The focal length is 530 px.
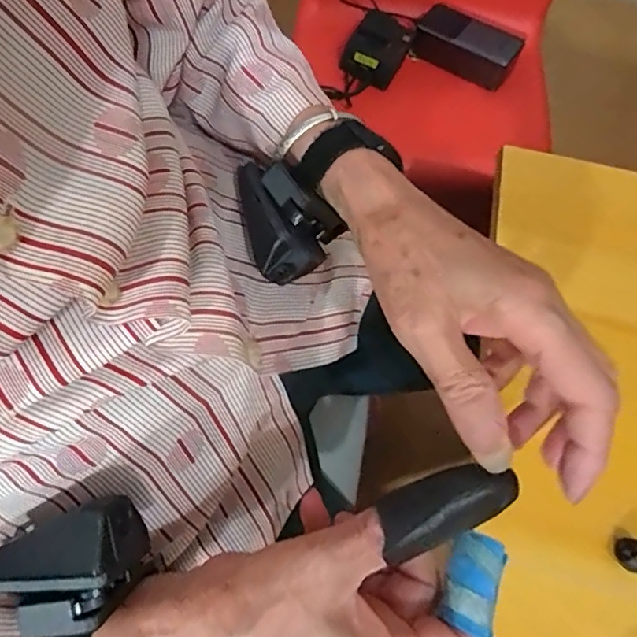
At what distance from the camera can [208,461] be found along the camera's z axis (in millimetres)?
286

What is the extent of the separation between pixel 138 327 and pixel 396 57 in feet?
1.877

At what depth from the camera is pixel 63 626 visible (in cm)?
21.1

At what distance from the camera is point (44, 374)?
206mm

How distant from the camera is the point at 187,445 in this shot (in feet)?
0.894

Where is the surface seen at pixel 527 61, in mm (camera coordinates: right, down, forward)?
(264, -334, 683)

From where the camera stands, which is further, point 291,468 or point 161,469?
point 291,468

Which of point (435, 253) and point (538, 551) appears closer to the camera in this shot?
point (435, 253)

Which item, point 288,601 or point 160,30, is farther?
point 160,30

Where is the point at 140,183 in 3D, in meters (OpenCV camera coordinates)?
(-0.074, -0.056, 0.205)

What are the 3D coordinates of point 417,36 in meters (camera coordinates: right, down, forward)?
(0.131, -0.381, 0.693)

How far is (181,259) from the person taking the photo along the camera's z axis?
0.228 metres

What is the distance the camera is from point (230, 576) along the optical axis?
0.752ft

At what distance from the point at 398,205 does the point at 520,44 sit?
565 millimetres

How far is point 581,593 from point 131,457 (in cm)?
27.3

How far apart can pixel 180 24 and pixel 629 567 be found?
0.396 meters

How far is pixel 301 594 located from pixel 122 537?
7.5cm

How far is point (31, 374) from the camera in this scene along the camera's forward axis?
0.204 m

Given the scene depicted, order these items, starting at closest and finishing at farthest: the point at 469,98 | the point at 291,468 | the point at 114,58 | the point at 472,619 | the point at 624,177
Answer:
the point at 114,58 < the point at 472,619 < the point at 291,468 < the point at 624,177 < the point at 469,98

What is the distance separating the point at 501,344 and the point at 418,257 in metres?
0.077

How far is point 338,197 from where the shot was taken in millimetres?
252

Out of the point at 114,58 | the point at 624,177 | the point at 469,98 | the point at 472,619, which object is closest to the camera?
the point at 114,58

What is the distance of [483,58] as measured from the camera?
674 millimetres
